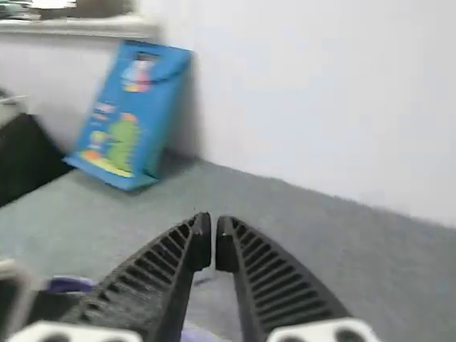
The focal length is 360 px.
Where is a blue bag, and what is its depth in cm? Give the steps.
Location: (130, 114)
Edge pixels: (105, 181), (169, 46)
Size in pixels = √((169 - 105)² + (181 - 46)²) = 149 px
Actual size ≈ 26.1 cm
Depth = focal length × actual size / size in pixels = 360 × 26.1 / 149 = 63.1 cm
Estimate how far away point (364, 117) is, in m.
0.48
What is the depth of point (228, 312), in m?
0.38
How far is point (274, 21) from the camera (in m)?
0.51
